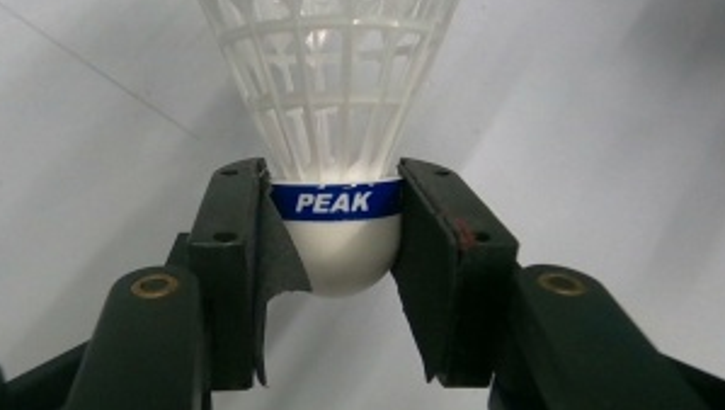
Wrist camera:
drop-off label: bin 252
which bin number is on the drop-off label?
The drop-off label says bin 252.
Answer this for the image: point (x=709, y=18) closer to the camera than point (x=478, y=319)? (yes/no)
No.
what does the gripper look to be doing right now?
gripping a shuttlecock
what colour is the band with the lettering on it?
The band is blue.
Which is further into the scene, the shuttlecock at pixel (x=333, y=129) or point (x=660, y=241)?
Point (x=660, y=241).
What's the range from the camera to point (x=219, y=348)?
About 79 mm.
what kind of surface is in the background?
a plain, pale grey-white surface
